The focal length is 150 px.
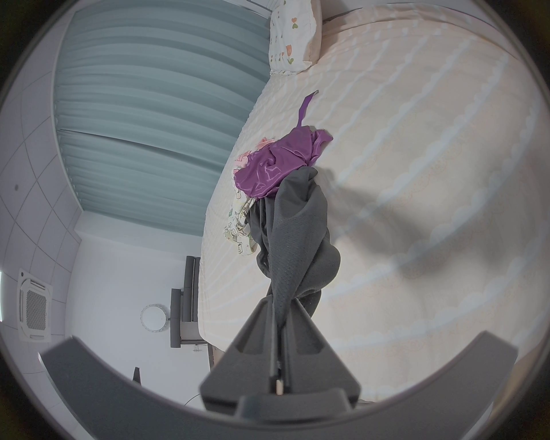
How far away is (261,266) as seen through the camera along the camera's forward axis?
349 millimetres

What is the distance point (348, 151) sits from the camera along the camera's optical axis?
22.4cm

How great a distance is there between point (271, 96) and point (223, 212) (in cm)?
72.7

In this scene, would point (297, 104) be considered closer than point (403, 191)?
No

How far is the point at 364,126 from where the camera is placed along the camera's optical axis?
20.0 centimetres

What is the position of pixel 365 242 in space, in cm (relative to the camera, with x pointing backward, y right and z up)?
(-17.7, 12.2, -3.0)

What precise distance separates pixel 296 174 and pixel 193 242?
3.07 m

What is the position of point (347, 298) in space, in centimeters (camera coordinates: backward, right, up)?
(-17.9, 10.1, -10.9)

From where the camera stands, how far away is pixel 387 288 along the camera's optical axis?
13.9cm

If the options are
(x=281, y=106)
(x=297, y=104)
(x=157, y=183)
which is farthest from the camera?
(x=157, y=183)

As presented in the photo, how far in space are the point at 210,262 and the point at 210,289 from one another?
0.660 feet

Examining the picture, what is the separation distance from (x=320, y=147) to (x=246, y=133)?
0.82 metres

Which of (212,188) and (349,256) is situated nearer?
(349,256)

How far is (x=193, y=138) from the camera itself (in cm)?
133.9

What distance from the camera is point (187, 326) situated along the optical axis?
2.06 meters

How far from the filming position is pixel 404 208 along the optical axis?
14.1cm

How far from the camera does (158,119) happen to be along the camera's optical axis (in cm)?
106.0

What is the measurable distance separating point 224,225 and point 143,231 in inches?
102.18

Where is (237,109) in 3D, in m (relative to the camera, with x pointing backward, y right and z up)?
(-1.202, -0.349, 1.059)

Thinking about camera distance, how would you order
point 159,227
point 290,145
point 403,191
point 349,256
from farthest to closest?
point 159,227 → point 290,145 → point 349,256 → point 403,191

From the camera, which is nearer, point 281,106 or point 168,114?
point 281,106

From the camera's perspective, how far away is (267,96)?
72.6 cm

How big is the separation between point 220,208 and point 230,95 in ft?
3.47
